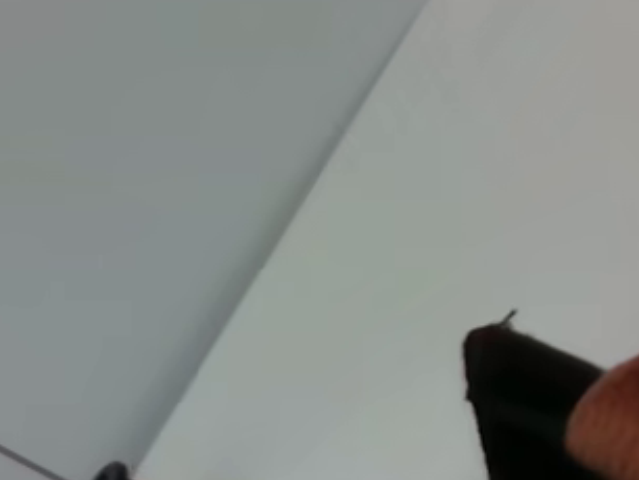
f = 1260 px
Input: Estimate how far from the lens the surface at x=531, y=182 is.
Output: 60.6 centimetres
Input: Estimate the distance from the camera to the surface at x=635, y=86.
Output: 58.5 centimetres
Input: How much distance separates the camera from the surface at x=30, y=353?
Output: 73.7 centimetres
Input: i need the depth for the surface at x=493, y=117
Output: 66.5 centimetres
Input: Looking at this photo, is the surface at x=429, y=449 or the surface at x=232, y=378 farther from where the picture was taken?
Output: The surface at x=232, y=378
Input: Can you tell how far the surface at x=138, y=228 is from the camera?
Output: 75.2 centimetres
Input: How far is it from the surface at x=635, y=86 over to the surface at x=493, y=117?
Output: 9.5 centimetres
